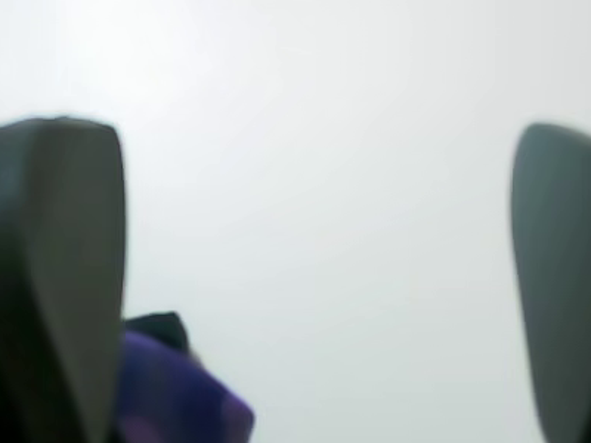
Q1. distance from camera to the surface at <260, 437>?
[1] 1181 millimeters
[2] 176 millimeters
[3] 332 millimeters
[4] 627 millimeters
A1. 2

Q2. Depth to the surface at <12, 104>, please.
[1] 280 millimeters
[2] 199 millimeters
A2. 2

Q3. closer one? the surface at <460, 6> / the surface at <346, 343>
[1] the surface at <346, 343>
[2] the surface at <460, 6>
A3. 1

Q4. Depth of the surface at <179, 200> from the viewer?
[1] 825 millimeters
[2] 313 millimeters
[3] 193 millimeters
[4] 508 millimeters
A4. 3

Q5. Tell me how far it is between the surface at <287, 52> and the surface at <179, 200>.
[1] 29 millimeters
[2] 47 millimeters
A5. 2

